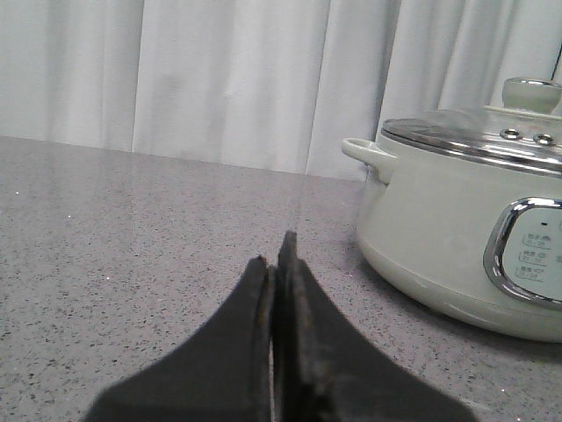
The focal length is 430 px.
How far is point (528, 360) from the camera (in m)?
0.303
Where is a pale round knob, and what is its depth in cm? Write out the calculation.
Position in the image: (529, 94)
Endpoints: (529, 110), (534, 78)
Size in pixels = sqrt((534 - 529)^2 + (110 - 78)^2) = 32 px
True size ≈ 2.7 cm
Depth = focal length * true size / size in pixels = 430 * 2.7 / 32 = 36.3 cm
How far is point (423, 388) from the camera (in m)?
0.062
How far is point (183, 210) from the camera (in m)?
0.518
